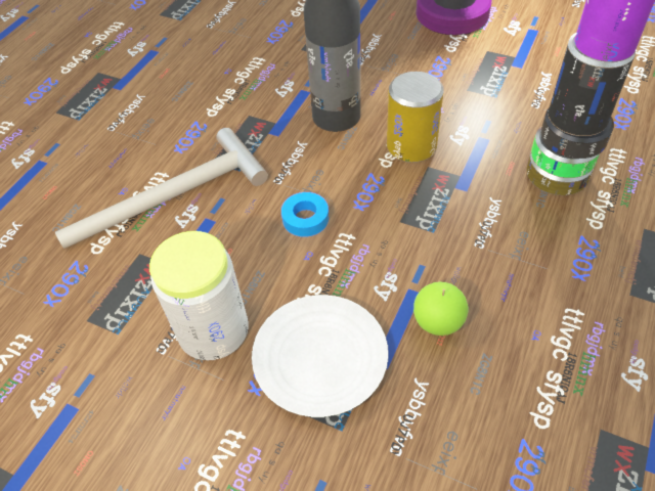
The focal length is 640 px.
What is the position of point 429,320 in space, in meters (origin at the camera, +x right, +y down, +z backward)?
(0.114, 0.084, -0.716)

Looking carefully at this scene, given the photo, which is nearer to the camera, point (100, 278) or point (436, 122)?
point (100, 278)

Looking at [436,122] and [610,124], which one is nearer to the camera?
[610,124]

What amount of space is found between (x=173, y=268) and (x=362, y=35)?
2.148 ft

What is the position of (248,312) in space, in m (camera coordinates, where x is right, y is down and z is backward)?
(-0.097, 0.082, -0.782)

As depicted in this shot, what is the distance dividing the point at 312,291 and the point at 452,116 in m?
0.38

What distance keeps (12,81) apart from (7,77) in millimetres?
17

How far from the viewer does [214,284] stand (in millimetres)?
645

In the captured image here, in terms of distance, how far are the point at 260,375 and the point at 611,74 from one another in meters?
0.52

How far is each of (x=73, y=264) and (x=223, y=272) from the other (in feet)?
0.97

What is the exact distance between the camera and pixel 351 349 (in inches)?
29.14

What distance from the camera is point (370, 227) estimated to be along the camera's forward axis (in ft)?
2.81

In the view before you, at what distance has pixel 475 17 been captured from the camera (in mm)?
1088

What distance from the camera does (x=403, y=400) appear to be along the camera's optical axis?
703 millimetres

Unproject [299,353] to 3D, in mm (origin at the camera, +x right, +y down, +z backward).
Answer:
(-33, 125, -740)

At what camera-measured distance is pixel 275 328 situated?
0.75 meters

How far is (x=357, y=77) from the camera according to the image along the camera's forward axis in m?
0.92

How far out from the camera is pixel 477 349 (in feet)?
2.42

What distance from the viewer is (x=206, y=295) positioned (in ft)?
2.12

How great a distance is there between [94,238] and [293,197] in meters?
0.28
